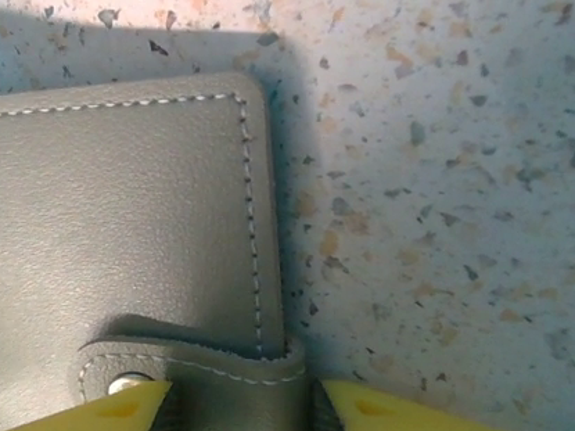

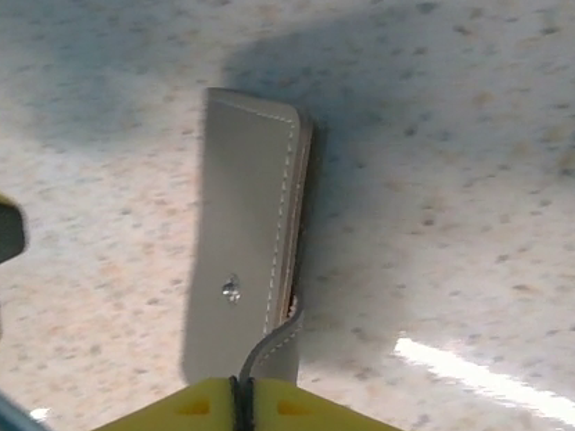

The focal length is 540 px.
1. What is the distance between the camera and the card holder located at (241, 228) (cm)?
approx. 17.8 cm
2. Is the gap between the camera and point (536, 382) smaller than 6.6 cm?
nope
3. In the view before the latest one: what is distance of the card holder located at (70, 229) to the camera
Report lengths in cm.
approx. 9.0 cm
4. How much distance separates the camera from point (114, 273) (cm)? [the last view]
approx. 23.5 cm
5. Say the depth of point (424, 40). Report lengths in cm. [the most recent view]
approx. 15.7 cm
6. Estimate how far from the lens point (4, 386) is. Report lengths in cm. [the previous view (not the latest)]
approx. 10.6 cm
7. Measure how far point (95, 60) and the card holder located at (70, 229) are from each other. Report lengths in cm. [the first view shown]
approx. 3.2 cm
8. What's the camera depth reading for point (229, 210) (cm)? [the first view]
approx. 8.1 cm
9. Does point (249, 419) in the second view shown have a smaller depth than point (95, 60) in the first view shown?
yep
